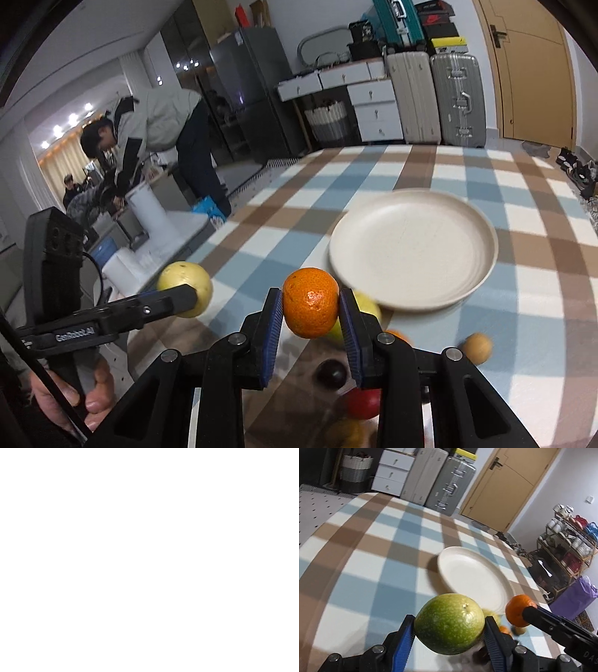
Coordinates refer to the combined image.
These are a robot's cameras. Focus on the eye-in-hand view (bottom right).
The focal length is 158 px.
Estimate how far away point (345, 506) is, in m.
0.34
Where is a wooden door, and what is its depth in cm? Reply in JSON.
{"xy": [508, 481], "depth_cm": 192.4}
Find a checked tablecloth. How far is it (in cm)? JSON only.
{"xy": [364, 560], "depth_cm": 25.1}
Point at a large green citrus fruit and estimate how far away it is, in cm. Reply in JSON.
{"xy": [449, 624], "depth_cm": 9.7}
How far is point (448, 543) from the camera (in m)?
0.44
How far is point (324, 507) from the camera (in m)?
0.98
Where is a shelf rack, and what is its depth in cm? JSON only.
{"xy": [571, 545], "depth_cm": 117.4}
